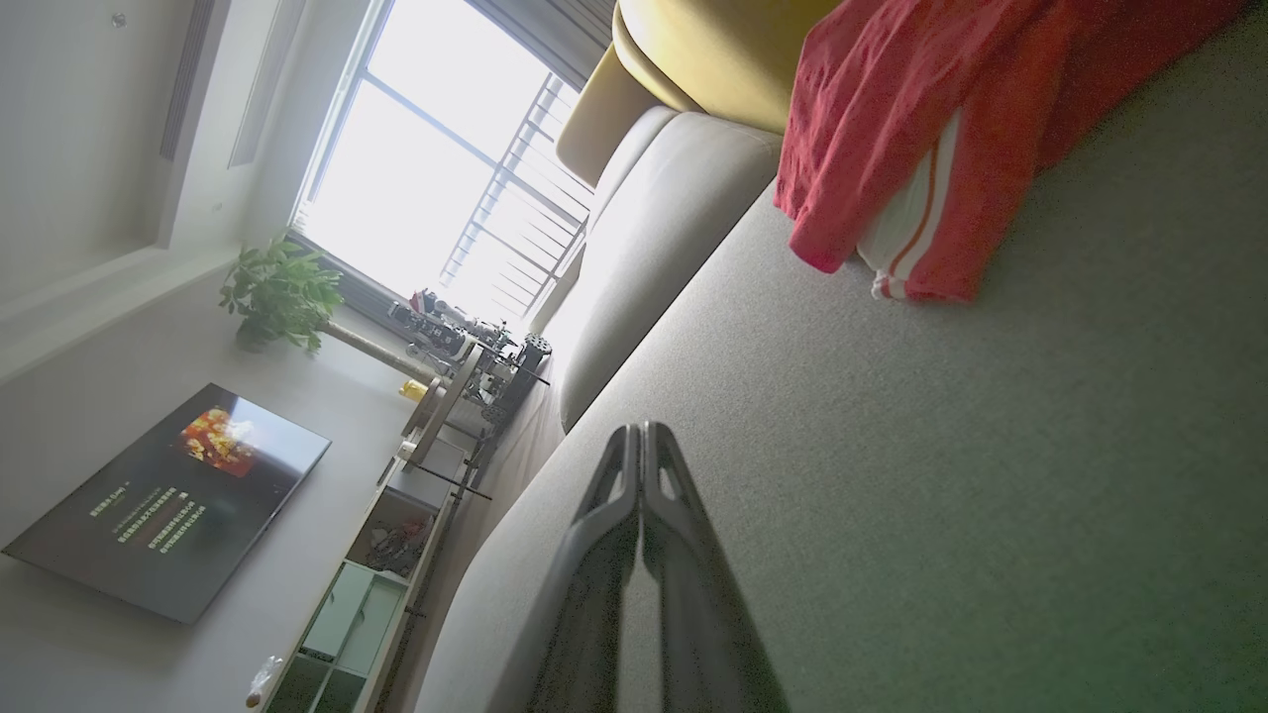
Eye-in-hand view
(1) The wall-mounted television at pixel [147, 536]: how long, in millimeters?
Solution: ~1086 millimetres
(2) check: width of the wall-mounted television at pixel [147, 536] < 1100 millimetres? Return a boolean.
Solution: true
(3) closer one? the wall-mounted television at pixel [147, 536] / the red cloth at pixel [1018, 62]
Solution: the red cloth
